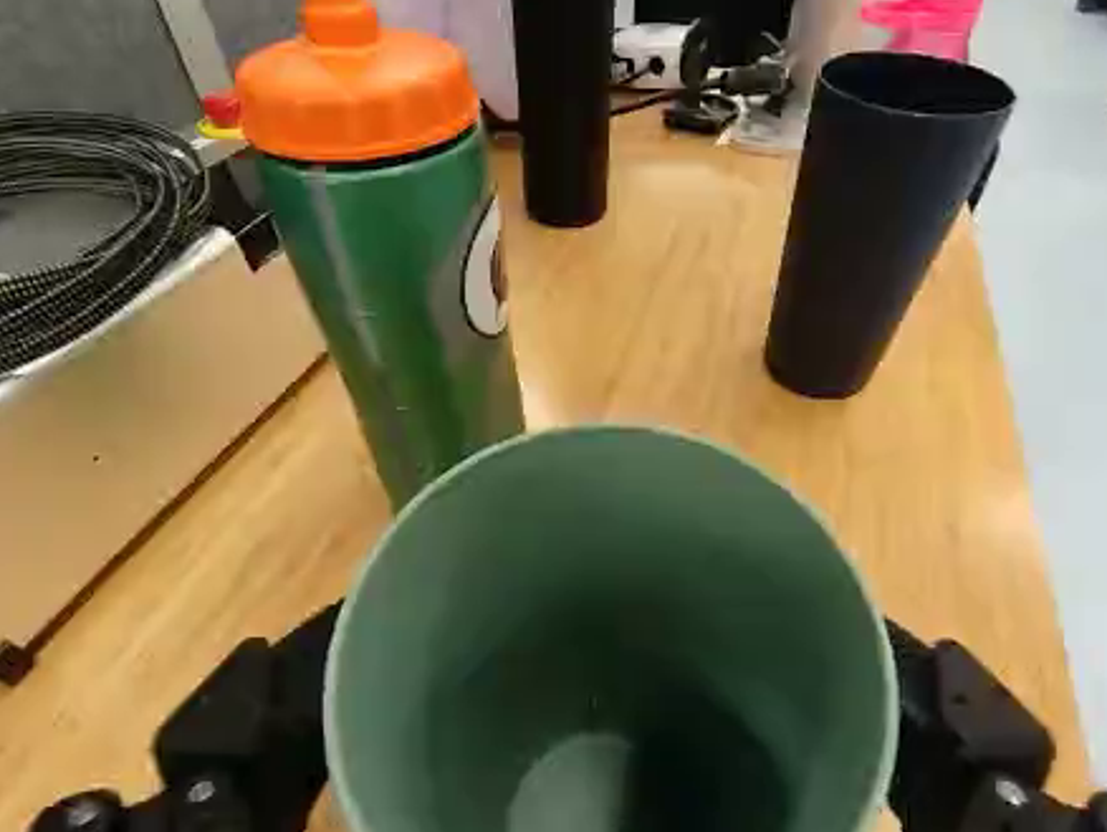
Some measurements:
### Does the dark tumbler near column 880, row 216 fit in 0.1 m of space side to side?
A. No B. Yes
B

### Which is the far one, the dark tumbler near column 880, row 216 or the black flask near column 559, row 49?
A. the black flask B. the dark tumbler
A

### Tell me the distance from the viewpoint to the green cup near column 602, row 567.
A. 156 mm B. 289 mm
A

